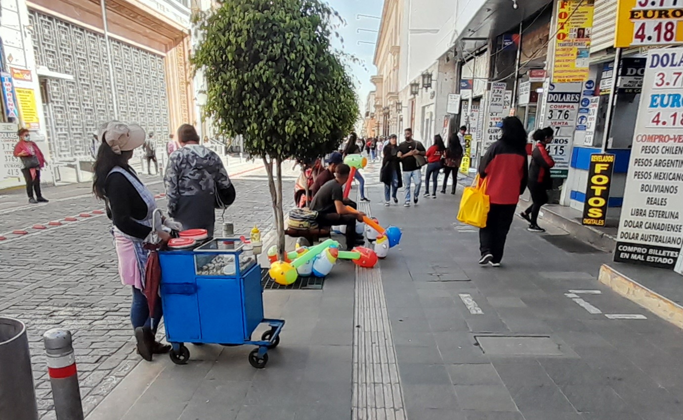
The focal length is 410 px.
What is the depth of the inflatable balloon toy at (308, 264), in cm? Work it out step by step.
Edges: (306, 246), (304, 276)
Real size ≈ 37.1 cm
Size in the image = √((306 − 304)² + (276 − 246)²) = 30 px
Distance from the camera = focal length × real size ÷ size in the image = 410 × 37.1 ÷ 30 = 507.0 cm
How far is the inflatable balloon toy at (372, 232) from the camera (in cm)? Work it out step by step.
Edges: (373, 219), (374, 240)
Real size ≈ 32.3 cm
Size in the image = √((374 − 373)² + (240 − 219)²) = 21 px
Distance from the camera = focal length × real size ÷ size in the image = 410 × 32.3 ÷ 21 = 630.6 cm
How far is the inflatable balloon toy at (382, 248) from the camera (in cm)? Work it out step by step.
Edges: (381, 235), (381, 258)
Real size ≈ 32.9 cm
Size in the image = 258 − 235 = 23 px
Distance from the camera = focal length × real size ÷ size in the image = 410 × 32.9 ÷ 23 = 586.5 cm
